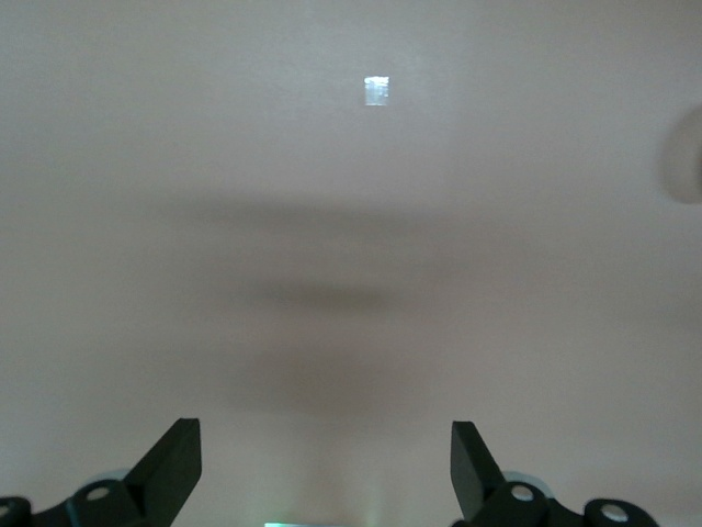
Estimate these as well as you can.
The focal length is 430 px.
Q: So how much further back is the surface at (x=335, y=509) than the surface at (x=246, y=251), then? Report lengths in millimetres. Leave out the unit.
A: 135
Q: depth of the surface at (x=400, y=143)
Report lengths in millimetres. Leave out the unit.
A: 488
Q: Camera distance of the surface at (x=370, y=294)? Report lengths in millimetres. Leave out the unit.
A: 545
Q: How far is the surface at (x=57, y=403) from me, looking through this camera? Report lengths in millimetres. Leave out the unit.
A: 579
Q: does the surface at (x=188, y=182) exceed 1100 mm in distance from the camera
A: no
